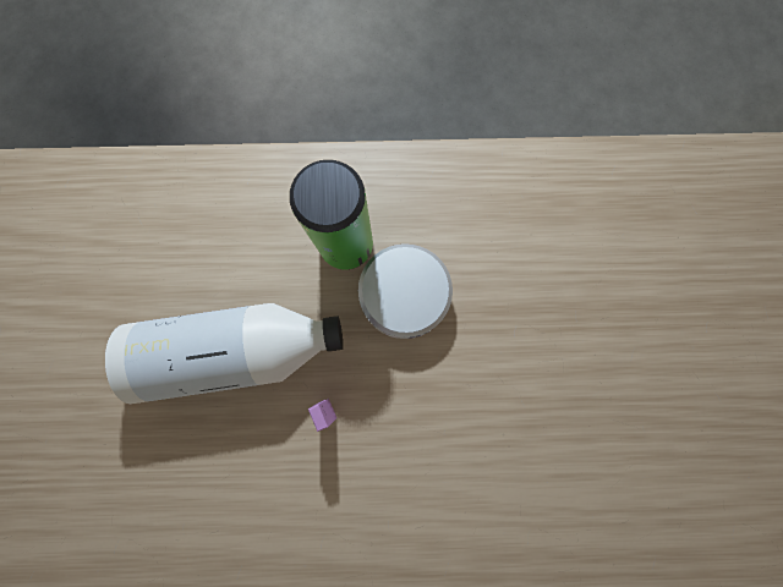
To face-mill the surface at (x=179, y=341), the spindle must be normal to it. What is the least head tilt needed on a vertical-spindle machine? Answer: 15 degrees
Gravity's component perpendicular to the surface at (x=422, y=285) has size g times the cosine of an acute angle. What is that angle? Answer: 0 degrees
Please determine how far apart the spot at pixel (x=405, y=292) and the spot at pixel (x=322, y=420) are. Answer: 13 cm
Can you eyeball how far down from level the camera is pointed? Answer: 81 degrees
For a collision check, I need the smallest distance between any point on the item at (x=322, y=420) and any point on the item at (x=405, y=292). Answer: 8 cm
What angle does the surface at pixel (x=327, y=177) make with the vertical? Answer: 90 degrees
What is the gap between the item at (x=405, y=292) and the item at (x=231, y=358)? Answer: 2 cm
